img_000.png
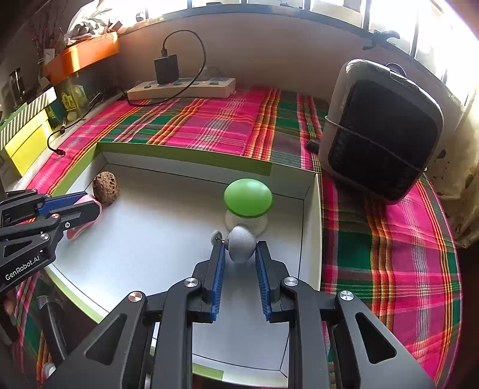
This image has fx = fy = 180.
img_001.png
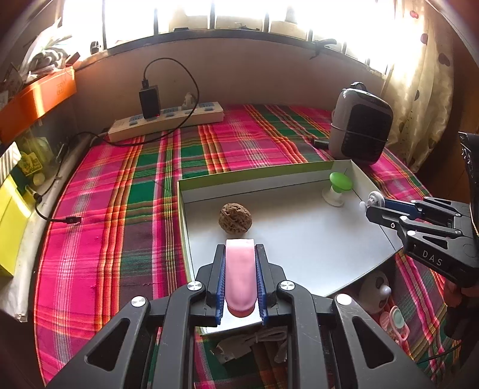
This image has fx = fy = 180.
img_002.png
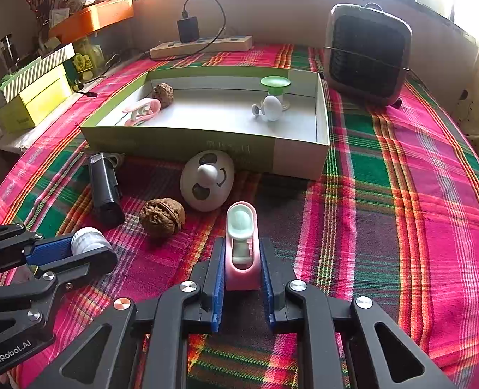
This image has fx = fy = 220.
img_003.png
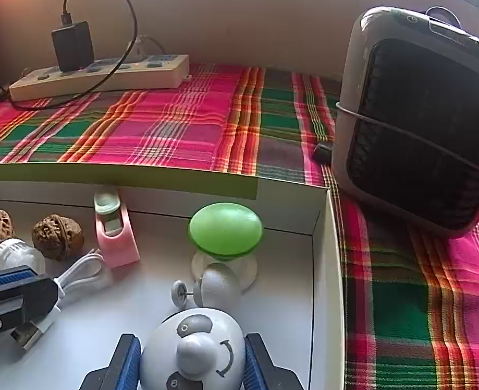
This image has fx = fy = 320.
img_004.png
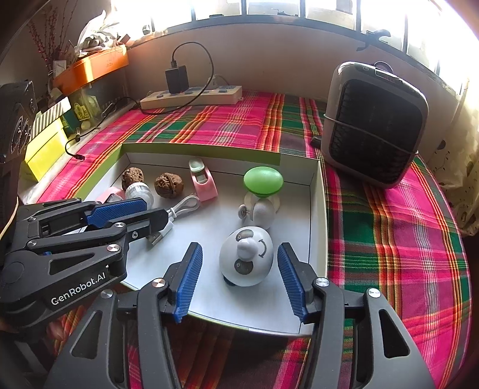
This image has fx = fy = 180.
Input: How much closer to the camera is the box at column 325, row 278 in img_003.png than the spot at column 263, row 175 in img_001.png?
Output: 3 inches.
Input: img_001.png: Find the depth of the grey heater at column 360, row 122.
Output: Approx. 9 inches.
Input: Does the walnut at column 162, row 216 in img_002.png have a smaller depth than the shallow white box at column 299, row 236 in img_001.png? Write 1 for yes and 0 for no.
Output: 1
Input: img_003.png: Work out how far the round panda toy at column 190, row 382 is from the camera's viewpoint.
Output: Approx. 4 inches.
